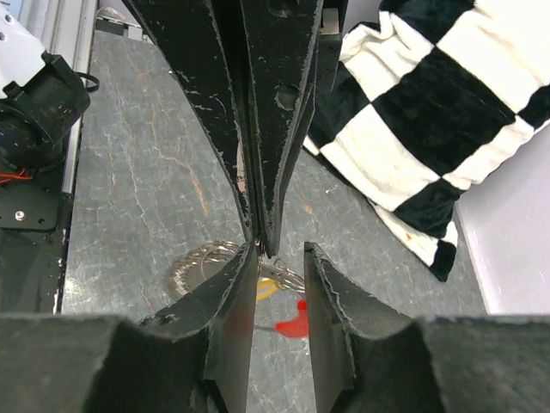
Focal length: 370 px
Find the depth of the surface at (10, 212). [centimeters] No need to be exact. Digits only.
41
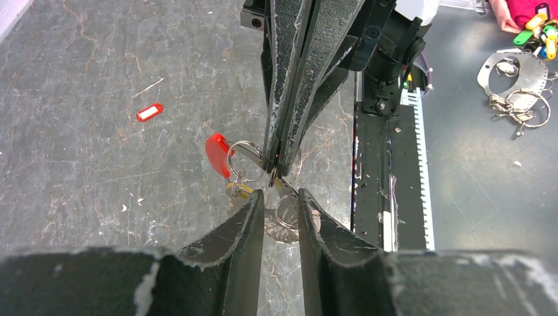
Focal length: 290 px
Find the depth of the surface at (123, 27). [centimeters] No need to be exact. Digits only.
59
